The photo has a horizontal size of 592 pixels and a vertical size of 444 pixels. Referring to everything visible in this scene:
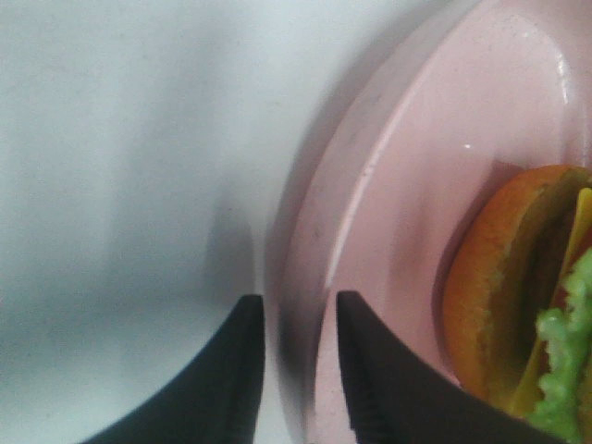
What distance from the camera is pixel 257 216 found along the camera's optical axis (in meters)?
0.121

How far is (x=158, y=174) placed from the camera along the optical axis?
0.341ft

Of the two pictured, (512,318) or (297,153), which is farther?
(512,318)

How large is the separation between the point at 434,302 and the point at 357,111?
0.084m

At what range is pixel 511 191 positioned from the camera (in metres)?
0.169

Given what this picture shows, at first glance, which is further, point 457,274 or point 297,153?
point 457,274

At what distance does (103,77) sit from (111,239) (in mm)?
34

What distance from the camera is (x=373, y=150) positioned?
118 millimetres

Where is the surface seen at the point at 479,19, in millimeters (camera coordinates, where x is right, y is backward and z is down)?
(58, -147, -58)

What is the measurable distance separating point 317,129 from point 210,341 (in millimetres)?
63

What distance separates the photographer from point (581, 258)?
0.486ft

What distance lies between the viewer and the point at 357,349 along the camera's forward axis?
0.099 meters

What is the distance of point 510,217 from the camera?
0.163 metres

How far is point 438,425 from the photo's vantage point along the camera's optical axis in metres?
0.063

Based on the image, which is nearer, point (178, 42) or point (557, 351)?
point (178, 42)

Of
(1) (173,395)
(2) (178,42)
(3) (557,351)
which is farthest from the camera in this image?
(3) (557,351)

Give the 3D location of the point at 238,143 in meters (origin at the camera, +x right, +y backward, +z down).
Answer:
(-0.014, -0.113, -0.015)

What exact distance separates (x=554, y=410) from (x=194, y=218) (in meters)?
0.128

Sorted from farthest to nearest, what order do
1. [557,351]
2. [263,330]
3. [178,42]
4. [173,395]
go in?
1. [557,351]
2. [263,330]
3. [178,42]
4. [173,395]

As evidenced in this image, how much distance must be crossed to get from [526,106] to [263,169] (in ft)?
0.376

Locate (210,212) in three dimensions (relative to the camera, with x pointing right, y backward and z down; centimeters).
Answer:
(-2.1, -11.3, 0.2)

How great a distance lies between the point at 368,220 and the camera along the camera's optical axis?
14.4cm
